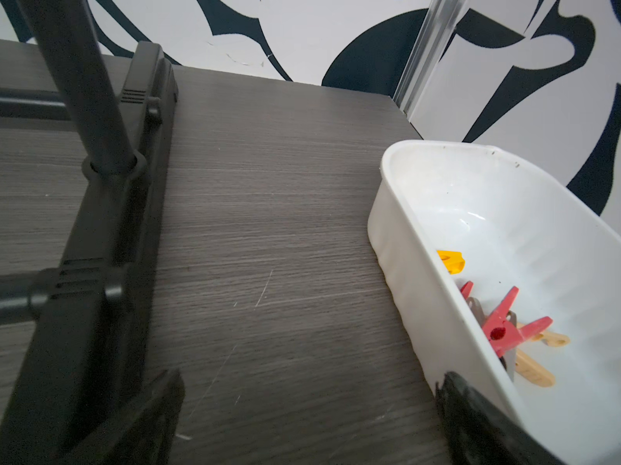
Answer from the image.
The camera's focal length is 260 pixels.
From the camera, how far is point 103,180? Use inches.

6 in.

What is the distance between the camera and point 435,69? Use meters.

0.41 m.

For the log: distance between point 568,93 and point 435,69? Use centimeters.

20 cm.

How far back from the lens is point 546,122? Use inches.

11 in.

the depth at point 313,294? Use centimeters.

17 cm.

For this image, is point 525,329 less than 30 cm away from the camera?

Yep.

